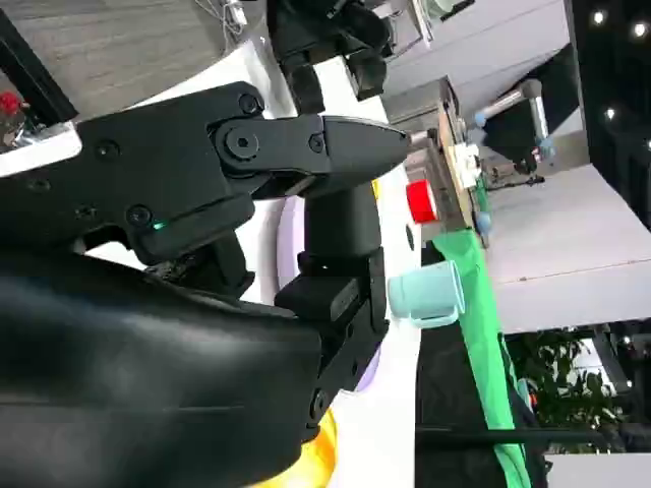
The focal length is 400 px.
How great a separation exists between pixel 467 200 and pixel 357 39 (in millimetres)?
1756

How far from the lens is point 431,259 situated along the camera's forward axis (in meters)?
1.144

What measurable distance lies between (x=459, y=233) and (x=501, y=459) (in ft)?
2.129

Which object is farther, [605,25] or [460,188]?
[605,25]

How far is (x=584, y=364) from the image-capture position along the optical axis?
3876 millimetres

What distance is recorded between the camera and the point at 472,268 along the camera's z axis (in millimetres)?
1079

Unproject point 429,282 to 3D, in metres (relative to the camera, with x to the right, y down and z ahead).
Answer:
(0.143, 0.047, 0.547)

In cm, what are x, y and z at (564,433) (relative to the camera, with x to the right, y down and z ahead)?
(40.9, 32.0, 67.6)

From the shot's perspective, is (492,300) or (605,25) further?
(605,25)

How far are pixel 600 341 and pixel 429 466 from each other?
4454mm

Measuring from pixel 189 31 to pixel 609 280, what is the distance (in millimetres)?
2515

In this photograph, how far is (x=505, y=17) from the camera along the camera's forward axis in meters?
2.526

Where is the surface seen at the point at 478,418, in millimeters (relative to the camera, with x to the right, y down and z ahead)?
(302, 338, 781)

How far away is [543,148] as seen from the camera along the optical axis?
7.817ft

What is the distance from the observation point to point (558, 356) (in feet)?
12.538

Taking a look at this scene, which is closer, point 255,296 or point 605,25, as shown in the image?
point 255,296

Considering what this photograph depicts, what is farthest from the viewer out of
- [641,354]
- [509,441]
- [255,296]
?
[641,354]

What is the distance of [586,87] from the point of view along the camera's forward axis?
3.522 metres

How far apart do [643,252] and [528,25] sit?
1.570 m

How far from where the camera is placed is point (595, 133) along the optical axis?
370.7cm

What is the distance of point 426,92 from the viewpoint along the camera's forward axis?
226.1cm

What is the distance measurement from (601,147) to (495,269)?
7.509ft

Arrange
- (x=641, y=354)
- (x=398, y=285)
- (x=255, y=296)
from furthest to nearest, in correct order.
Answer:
(x=641, y=354), (x=398, y=285), (x=255, y=296)
